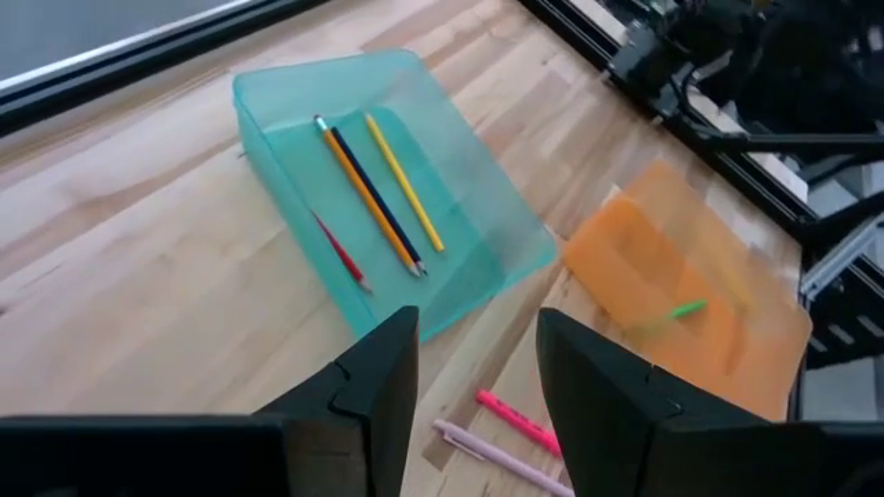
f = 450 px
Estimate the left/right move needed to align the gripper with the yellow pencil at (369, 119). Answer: 9.1 cm left to line up with the yellow pencil at (369, 119).
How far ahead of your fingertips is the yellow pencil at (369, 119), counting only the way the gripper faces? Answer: 39.0 cm ahead.
